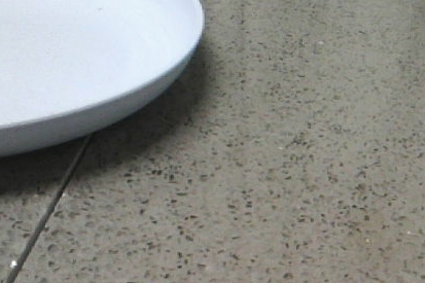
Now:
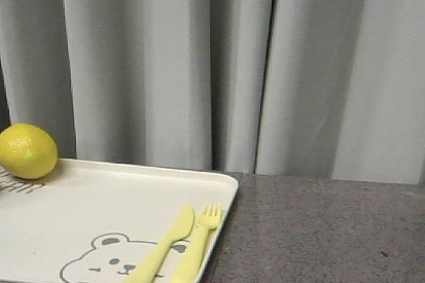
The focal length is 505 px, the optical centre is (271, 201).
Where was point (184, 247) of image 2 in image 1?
out of view
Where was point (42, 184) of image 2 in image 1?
out of view
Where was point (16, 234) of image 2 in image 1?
out of view
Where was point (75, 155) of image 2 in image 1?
out of view
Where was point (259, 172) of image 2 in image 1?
out of view
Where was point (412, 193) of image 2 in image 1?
out of view
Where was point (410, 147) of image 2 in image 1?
out of view
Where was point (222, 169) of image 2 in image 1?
out of view
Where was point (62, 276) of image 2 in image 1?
out of view
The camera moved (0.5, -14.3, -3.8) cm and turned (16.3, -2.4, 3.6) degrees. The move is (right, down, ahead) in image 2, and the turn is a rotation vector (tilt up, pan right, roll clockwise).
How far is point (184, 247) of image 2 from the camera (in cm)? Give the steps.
Match in image 1: out of view, so can't triangulate
Estimated depth ≈ 51.1 cm
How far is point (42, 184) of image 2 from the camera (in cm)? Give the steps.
Match in image 1: out of view, so can't triangulate
Estimated depth ≈ 62.4 cm
